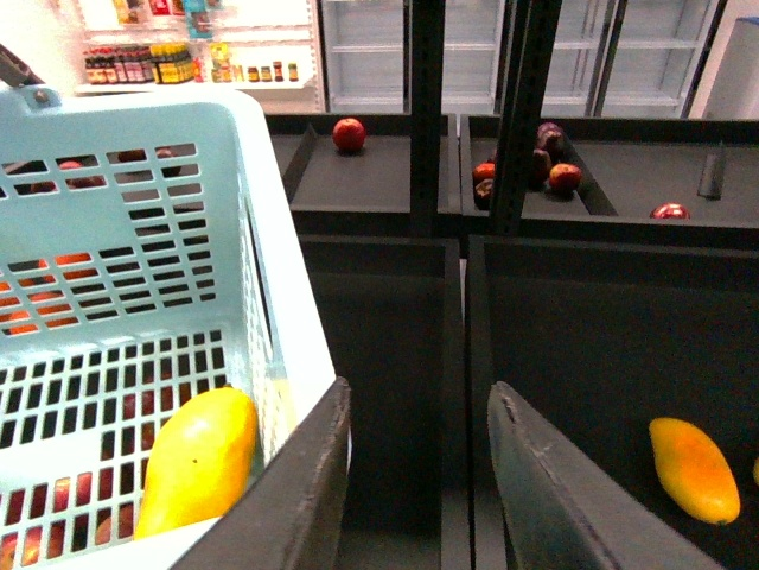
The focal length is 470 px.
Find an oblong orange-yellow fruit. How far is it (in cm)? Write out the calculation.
Position in the image: (694, 469)
Edges: (662, 487), (722, 454)
Size in pixels = √((722 − 662)² + (487 − 454)²) = 68 px
Actual size ≈ 7.1 cm
Distance from the camera = focal length × actual size / size in pixels = 470 × 7.1 / 68 = 49.1 cm
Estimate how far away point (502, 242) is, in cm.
82.3
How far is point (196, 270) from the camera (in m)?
0.378
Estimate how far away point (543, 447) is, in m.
0.076
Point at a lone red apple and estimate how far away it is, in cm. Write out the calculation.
Position in the image: (346, 133)
Edges: (332, 136), (365, 136)
Size in pixels = 365 − 332 = 33 px
Actual size ≈ 10.2 cm
Distance from the camera = focal length × actual size / size in pixels = 470 × 10.2 / 33 = 145.3 cm
